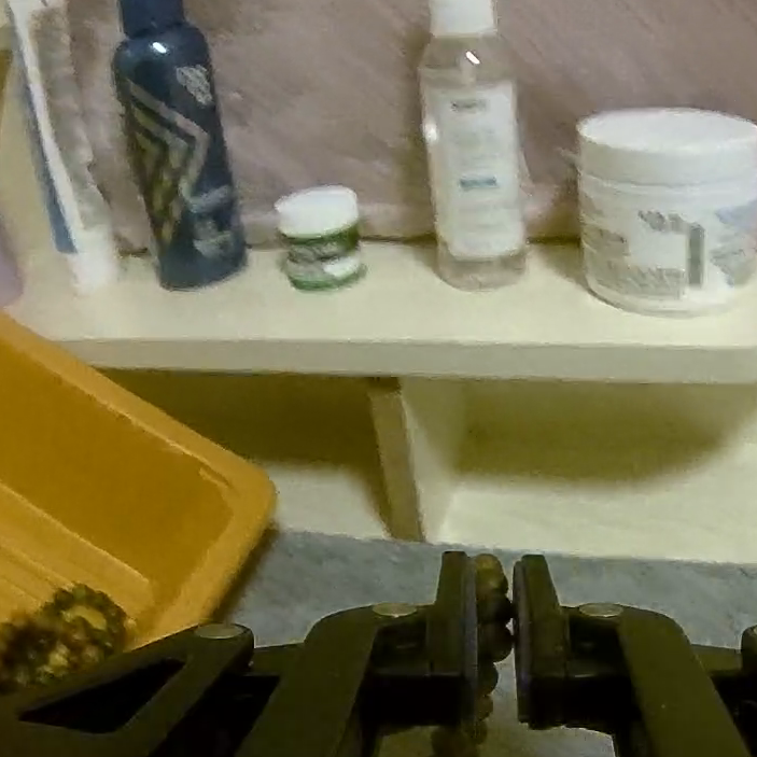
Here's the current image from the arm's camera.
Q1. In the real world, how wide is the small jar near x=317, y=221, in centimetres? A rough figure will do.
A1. 3 cm

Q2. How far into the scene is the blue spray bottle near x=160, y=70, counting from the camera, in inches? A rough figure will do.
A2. 11 in

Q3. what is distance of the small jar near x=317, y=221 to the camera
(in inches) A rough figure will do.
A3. 12 in

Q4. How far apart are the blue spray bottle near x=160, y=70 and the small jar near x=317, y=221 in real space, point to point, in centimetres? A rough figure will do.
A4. 9 cm

